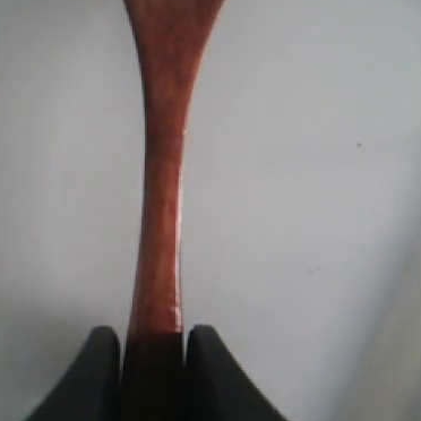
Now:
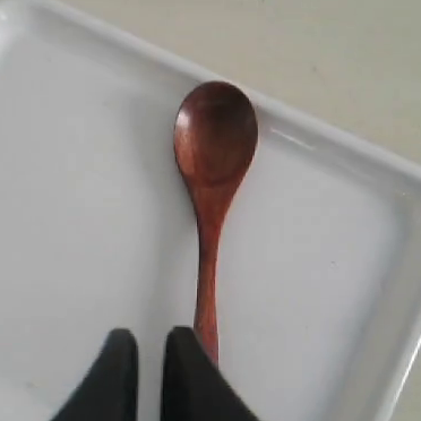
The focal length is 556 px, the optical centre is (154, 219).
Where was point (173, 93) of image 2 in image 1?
out of view
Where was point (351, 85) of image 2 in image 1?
out of view
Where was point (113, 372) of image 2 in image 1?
on the gripper
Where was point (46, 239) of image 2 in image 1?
out of view
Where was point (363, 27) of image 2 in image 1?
out of view
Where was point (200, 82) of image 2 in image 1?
out of view
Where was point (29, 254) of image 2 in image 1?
out of view
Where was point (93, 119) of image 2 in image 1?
out of view
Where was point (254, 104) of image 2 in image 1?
out of view
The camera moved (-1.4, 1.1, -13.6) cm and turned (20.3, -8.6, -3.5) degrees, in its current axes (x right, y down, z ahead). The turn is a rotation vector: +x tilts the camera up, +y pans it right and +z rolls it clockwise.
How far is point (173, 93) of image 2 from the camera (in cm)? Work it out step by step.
Same point in image 1: out of view, so can't triangulate
Depth ≈ 28.8 cm
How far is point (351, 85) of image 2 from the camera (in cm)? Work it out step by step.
Same point in image 1: out of view, so can't triangulate
Depth ≈ 28.8 cm
